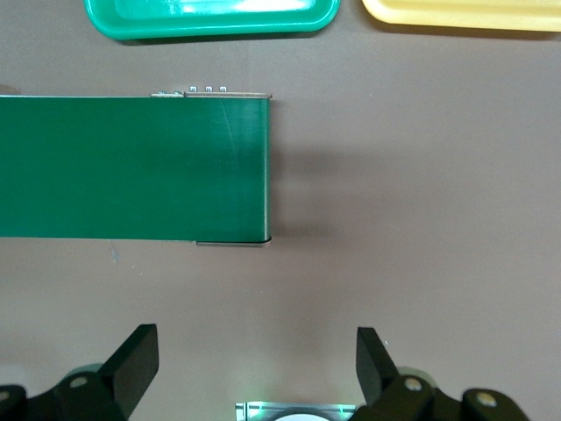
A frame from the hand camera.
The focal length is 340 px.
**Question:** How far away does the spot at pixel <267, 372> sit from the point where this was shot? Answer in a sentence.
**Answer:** The range from the camera to the spot at pixel <267, 372> is 52.9 cm.

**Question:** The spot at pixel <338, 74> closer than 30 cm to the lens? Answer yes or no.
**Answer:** No

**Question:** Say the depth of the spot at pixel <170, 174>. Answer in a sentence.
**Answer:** The distance between the lens and the spot at pixel <170, 174> is 34.6 cm.

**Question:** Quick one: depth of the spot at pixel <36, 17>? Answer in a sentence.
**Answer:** The camera is separated from the spot at pixel <36, 17> by 36.0 cm.

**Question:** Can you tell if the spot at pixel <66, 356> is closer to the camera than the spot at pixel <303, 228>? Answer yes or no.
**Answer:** No

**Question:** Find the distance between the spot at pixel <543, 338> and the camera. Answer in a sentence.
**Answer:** The range from the camera to the spot at pixel <543, 338> is 49.7 cm.

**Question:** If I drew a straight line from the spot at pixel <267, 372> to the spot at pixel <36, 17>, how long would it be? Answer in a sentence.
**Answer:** The Euclidean distance from the spot at pixel <267, 372> to the spot at pixel <36, 17> measures 54.5 cm.

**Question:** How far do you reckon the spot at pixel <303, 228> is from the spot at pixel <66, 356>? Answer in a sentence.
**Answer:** The vector from the spot at pixel <303, 228> to the spot at pixel <66, 356> has a length of 42.7 cm.

